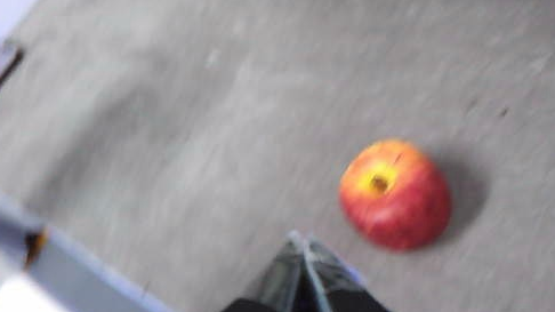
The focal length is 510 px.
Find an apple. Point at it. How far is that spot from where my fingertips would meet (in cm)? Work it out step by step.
Where the fingertips would meet: pixel (303, 250), depth ≈ 13.4 cm
Apple: pixel (396, 193), depth ≈ 32.2 cm
Ahead = object depth − fingertip depth = 32.2 − 13.4 = 18.8 cm
Right of the fingertips ≈ 5.8 cm
Down from the fingertips ≈ 0.1 cm
Straight-line distance = √(ahead² + right² + down²) = √(18.8² + 5.8² + 0.1²) = 19.7 cm
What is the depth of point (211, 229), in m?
0.453
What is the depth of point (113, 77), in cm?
63.6
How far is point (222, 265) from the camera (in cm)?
42.9
